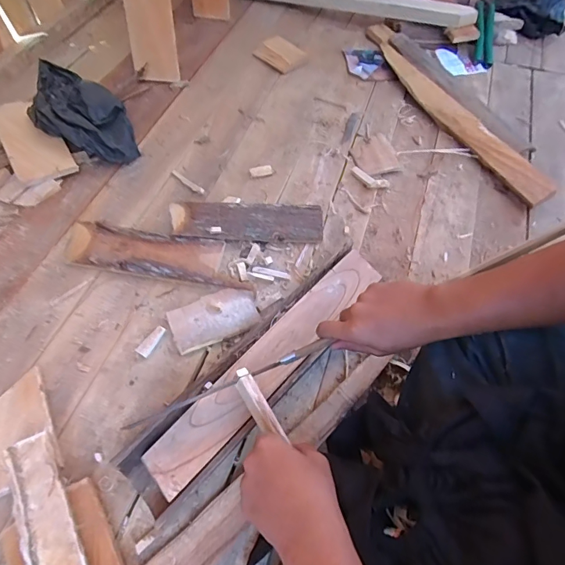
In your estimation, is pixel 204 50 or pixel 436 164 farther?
pixel 204 50

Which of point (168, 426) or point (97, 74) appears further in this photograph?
point (97, 74)

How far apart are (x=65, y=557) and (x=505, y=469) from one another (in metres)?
0.42

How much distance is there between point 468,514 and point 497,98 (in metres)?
0.88

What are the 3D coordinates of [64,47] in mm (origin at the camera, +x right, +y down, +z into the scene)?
(-540, -582, 1028)

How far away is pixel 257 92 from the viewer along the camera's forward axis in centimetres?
93.0

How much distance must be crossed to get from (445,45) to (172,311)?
3.067 ft

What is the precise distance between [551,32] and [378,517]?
1.19 m

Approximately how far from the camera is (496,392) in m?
0.36

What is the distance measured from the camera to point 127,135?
76.3 cm

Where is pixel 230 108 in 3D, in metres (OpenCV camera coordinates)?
(-0.113, -0.378, 0.898)

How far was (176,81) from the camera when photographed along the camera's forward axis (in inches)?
36.62

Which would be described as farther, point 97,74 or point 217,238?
point 97,74

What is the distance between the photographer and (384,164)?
0.78 m

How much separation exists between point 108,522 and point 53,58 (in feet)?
3.43

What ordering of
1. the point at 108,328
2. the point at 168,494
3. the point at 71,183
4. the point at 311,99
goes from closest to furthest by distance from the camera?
1. the point at 168,494
2. the point at 108,328
3. the point at 71,183
4. the point at 311,99

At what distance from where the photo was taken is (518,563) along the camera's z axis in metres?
0.30

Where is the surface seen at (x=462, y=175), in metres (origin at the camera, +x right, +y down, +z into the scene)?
(0.341, -0.202, 0.772)

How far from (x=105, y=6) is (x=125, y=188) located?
0.74m

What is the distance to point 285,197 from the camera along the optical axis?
753 millimetres

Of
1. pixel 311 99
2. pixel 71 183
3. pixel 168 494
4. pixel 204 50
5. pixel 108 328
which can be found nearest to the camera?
pixel 168 494

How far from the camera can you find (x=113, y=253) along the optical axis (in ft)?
2.15

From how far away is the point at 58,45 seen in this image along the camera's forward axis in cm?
102.4
